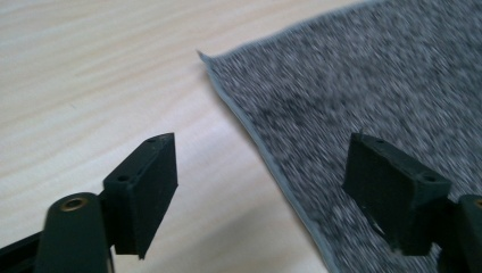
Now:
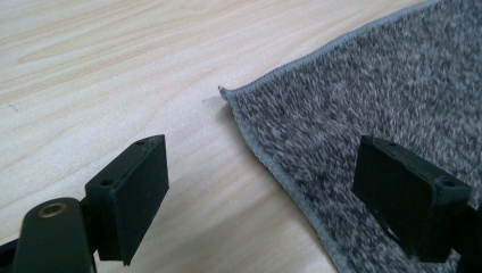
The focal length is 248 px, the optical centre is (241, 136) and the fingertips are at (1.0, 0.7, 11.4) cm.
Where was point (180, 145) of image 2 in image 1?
[186, 131]
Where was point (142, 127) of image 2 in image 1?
[158, 118]
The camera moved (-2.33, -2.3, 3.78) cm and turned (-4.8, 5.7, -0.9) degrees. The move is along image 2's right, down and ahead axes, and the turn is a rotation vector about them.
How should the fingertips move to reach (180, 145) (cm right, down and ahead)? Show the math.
In image 1: (186, 131)
Lens distortion: small
Corrected for the turn = (186, 131) rotated by (4.8, -5.7, 0.9) degrees = (159, 109)
Disparity in y = 109 - 145 = -36 px
Pixels from centre = 109 - 136 = -27 px
Depth = (focal length * move down - pixels from centre * move ahead) / disparity = (248 * (-2.3) - (-27) * 3.78) / (-36) = (-570.4 - (-102.06)) / (-36) = -468.34 / (-36) = 13.0 cm
Right of the camera = (x - centre x) * depth / focal length = (180 - 241) * 13.0 / 248 = -3.2 cm
Down from the camera = (y - centre y) * depth / focal length = (145 - 136) * 13.0 / 248 = 0.5 cm
Offset = (right, down, depth) - fingertips = (-3.2, 0.5, 13.0) - (1.0, 0.7, 11.4) = (-4.2, -0.2, 1.6) cm
Between the fingers? no
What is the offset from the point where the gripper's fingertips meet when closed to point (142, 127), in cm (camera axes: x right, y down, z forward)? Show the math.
In image 1: (158, 118)
Lens distortion: small
Corrected for the turn = (158, 118) rotated by (4.8, -5.7, 0.9) degrees = (129, 94)
Disparity in y = 94 - 127 = -33 px
Pixels from centre = 94 - 136 = -42 px
Depth = (focal length * move down - pixels from centre * move ahead) / disparity = (248 * (-2.3) - (-42) * 3.78) / (-33) = (-570.4 - (-158.76)) / (-33) = -411.64 / (-33) = 12.5 cm
Right of the camera = (x - centre x) * depth / focal length = (142 - 241) * 12.5 / 248 = -5.0 cm
Down from the camera = (y - centre y) * depth / focal length = (127 - 136) * 12.5 / 248 = -0.5 cm
Offset = (right, down, depth) - fingertips = (-5.0, -0.5, 12.5) - (1.0, 0.7, 11.4) = (-6.0, -1.2, 1.1) cm
Between the fingers? no
